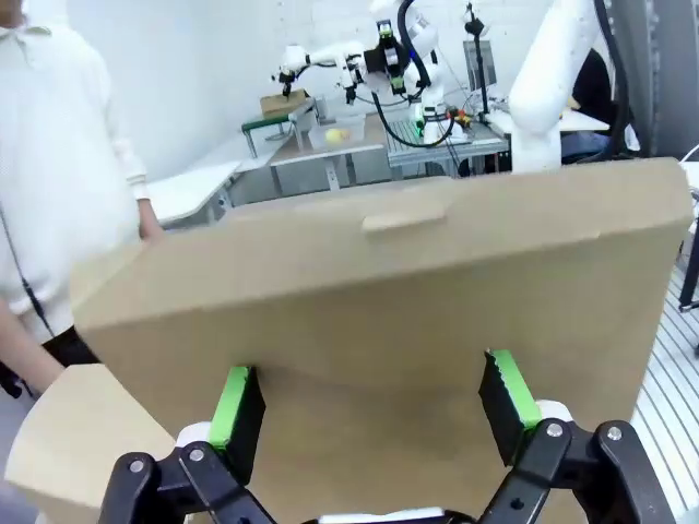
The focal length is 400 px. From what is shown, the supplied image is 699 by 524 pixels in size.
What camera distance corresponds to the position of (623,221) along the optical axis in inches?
4.05

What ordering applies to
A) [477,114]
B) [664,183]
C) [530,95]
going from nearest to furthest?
[664,183], [530,95], [477,114]

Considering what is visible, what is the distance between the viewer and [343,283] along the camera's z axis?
0.111 metres

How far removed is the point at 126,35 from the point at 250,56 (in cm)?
121.8

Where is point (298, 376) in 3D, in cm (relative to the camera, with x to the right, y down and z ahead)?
(-1.7, 3.6, 12.7)

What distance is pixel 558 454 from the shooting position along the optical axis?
77 mm

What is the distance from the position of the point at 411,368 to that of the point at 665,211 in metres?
0.102

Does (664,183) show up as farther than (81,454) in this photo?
No

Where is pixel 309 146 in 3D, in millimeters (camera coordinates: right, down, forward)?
(-206, -626, 1981)

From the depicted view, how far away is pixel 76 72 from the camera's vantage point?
512mm

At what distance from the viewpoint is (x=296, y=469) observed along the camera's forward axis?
160 millimetres

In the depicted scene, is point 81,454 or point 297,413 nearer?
point 297,413

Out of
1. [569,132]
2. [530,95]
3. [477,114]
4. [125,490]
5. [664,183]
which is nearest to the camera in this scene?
[125,490]

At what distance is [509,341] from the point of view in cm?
12.3

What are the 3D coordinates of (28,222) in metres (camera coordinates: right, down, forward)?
(-0.476, -0.068, 0.448)

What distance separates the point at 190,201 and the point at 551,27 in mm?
1153

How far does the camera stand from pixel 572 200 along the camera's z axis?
0.354 feet

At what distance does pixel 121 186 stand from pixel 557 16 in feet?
2.881

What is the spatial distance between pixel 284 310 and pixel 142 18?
288.8 cm

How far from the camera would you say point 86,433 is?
0.283 m

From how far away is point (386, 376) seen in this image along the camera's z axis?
0.416 ft

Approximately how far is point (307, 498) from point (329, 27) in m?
3.304

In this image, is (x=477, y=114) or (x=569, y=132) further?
(x=477, y=114)
